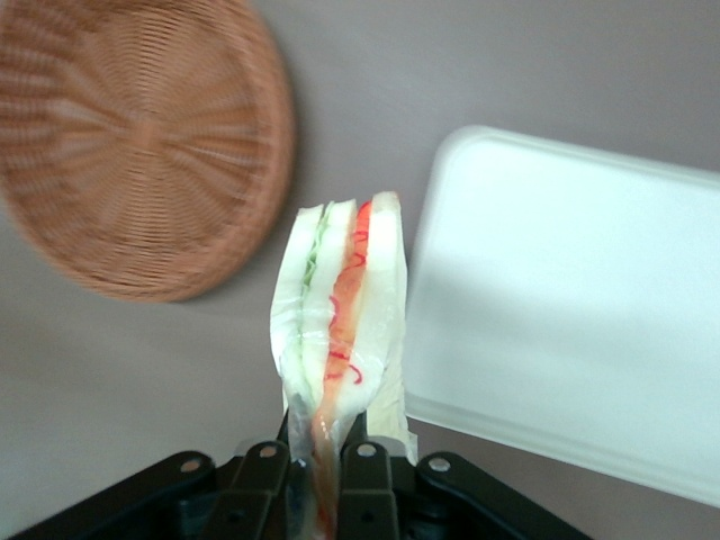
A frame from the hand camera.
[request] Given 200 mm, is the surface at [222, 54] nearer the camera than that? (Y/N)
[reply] N
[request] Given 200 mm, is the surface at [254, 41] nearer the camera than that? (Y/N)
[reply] N
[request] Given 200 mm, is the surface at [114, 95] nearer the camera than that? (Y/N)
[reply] N
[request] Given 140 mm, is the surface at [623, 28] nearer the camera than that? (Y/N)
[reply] N
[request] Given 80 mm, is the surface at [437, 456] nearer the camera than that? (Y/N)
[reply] N
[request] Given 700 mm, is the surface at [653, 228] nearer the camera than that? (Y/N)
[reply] Y
